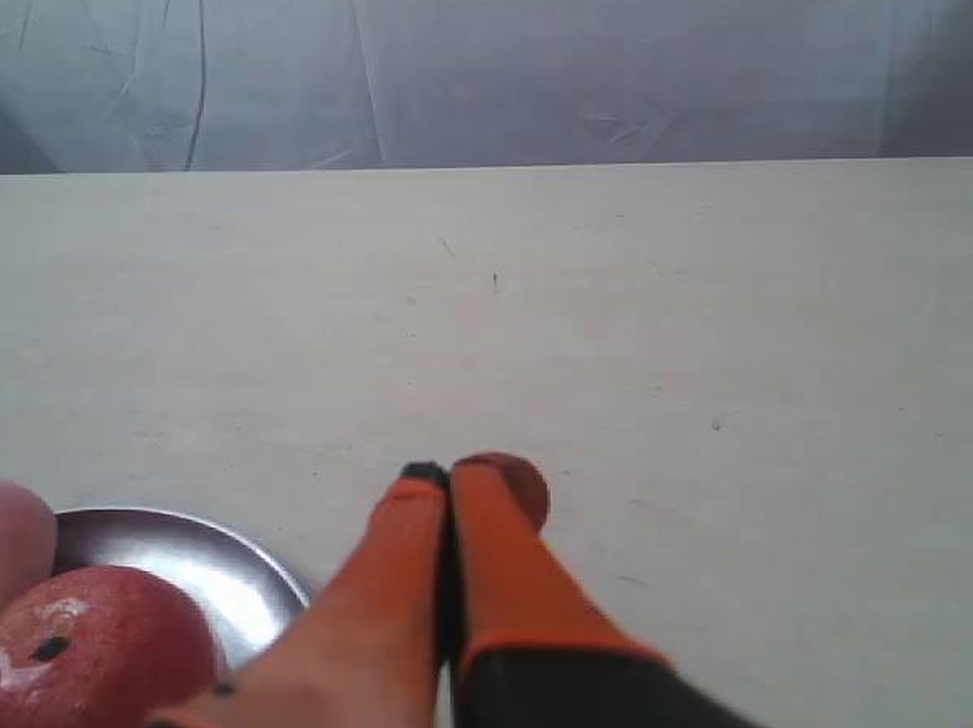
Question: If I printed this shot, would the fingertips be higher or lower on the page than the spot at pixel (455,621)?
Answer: higher

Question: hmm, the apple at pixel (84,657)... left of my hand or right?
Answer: left

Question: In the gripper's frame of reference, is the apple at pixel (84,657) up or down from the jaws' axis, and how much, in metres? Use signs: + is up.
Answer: -0.110

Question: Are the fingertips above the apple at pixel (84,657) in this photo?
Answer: yes

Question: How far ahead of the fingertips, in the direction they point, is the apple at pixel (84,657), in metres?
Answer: 0.089

